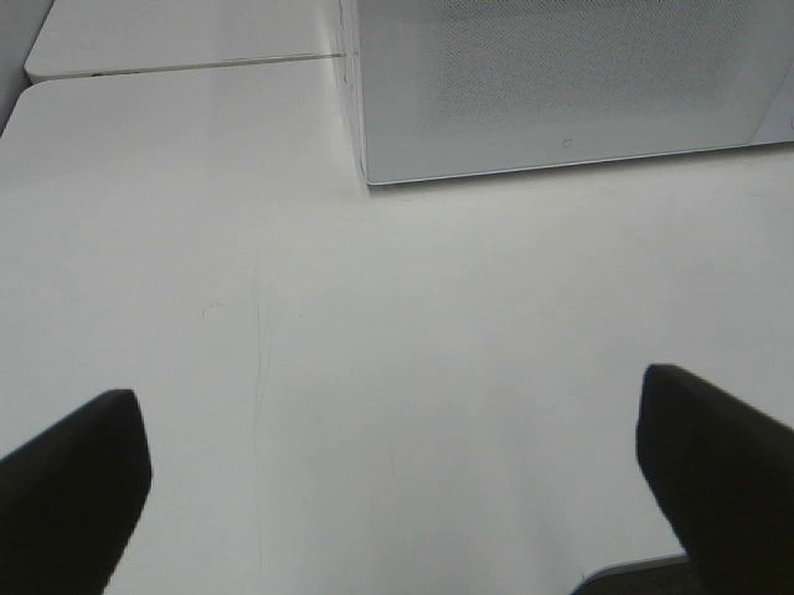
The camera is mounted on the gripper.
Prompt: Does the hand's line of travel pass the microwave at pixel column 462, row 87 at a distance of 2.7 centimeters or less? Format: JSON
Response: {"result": false}

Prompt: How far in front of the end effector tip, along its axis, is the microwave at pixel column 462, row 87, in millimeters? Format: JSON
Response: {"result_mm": 372}

